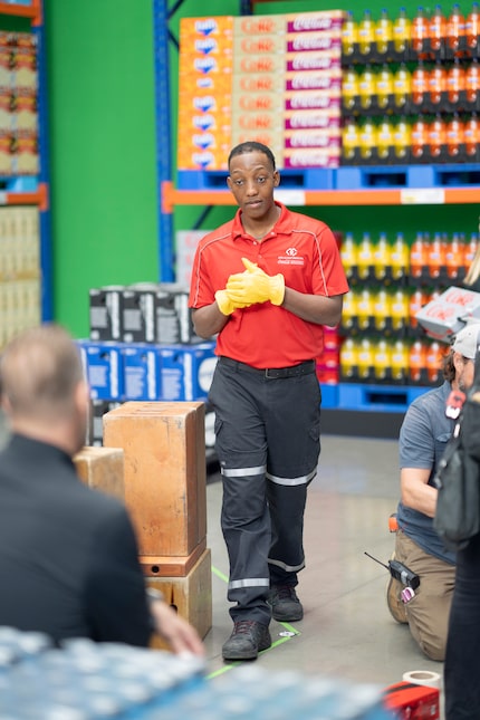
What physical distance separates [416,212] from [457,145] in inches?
61.5

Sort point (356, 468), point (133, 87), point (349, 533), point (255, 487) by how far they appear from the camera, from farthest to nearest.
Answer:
point (133, 87) > point (356, 468) > point (349, 533) > point (255, 487)

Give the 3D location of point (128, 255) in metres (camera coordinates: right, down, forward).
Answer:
(-0.99, -0.93, 17.39)

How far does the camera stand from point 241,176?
315 inches

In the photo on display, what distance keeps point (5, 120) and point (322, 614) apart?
880 cm

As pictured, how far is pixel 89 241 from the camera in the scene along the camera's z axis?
17.7 metres

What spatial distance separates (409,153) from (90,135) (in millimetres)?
4617

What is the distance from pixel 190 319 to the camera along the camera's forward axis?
12.8 meters

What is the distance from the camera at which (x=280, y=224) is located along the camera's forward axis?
8172 millimetres

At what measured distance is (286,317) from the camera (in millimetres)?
8016

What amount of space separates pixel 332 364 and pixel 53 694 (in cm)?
1144

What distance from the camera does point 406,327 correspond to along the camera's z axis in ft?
46.3

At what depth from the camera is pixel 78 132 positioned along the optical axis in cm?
1761

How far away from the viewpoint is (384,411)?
1434 cm

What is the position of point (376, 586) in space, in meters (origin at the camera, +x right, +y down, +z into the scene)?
(0.64, 1.06, 9.21)

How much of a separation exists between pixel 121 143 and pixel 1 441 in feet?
19.0

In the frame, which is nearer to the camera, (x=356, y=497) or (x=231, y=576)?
(x=231, y=576)

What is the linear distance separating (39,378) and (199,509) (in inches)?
167

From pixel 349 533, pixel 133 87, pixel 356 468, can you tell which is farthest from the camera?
pixel 133 87

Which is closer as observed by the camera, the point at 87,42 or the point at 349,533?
the point at 349,533

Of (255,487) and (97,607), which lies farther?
(255,487)

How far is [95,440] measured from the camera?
13562 mm

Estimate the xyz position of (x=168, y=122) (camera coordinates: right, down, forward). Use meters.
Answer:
(-0.57, -1.87, 15.45)
